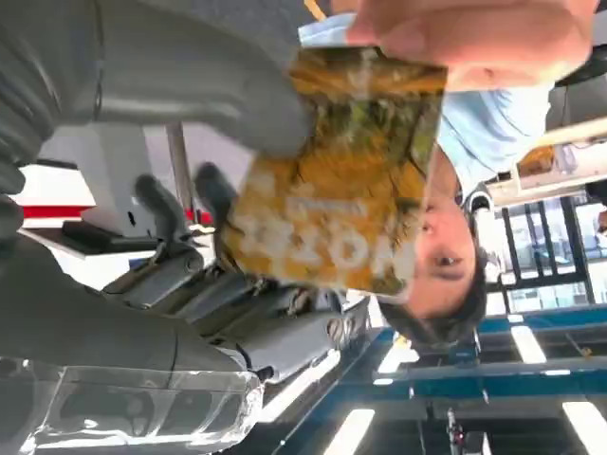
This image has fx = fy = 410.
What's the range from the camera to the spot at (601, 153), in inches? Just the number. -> 92.1
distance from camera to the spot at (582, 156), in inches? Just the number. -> 93.9
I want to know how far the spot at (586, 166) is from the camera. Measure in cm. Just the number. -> 239.5
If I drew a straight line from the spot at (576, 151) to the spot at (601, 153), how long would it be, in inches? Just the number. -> 5.0
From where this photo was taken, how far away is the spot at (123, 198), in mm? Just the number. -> 1301
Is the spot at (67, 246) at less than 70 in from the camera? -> yes
